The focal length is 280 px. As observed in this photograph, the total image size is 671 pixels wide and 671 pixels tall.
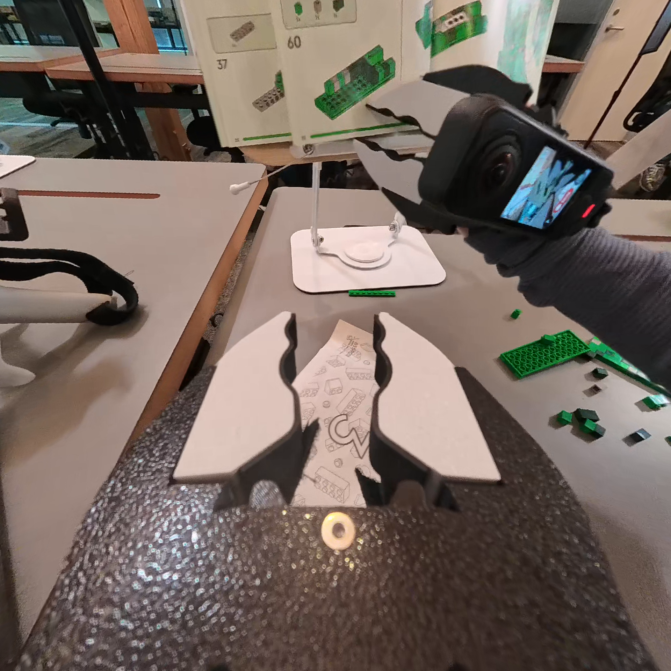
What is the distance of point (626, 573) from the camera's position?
20.0 cm

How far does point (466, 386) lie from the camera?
8.6 cm

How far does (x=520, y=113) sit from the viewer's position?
11.1 centimetres

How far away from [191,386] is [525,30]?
46.7cm

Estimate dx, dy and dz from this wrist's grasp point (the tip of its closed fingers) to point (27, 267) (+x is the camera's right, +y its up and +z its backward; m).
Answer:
(-0.257, 0.047, -0.091)

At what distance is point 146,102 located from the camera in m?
1.439

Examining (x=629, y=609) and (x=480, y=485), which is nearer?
(x=480, y=485)

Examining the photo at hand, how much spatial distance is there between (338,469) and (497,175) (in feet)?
0.724

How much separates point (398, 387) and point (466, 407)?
19 millimetres

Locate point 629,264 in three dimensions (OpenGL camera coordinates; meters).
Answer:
(0.198, 0.048, -0.190)

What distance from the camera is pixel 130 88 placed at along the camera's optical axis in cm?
142.3

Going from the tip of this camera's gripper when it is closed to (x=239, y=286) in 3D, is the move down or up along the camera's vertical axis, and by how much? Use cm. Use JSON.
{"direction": "up", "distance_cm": 6.0}

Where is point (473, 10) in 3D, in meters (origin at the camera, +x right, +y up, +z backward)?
(0.131, 0.309, -0.267)

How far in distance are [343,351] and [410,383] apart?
0.776 feet

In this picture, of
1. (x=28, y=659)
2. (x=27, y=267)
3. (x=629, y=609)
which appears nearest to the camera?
(x=28, y=659)

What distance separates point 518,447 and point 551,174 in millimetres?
137

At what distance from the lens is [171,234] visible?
1.286 feet

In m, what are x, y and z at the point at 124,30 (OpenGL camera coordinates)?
(-1.337, 1.931, -1.785)

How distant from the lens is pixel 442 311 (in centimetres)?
37.2

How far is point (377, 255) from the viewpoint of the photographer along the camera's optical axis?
43.3 centimetres

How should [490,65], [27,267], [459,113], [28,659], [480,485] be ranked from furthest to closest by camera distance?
1. [490,65]
2. [27,267]
3. [459,113]
4. [480,485]
5. [28,659]

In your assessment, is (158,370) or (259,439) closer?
(259,439)

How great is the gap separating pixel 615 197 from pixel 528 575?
136.35 inches

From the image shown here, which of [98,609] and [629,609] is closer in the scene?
[98,609]

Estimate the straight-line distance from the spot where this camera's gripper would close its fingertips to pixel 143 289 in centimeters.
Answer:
27.7

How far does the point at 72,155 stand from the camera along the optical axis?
8.500 ft

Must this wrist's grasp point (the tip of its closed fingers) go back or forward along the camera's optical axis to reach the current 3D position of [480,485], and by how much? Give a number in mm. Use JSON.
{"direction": "back", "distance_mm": 83}
